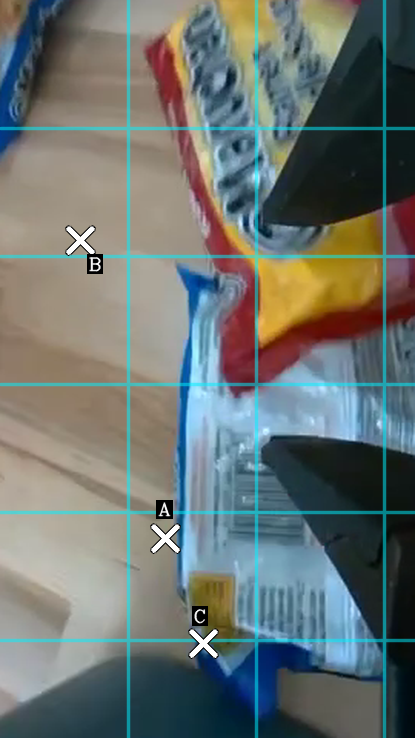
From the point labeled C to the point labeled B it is 0.152 m.
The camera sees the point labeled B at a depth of 0.201 m.
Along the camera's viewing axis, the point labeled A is 0.178 m out.
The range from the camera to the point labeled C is 0.143 m.
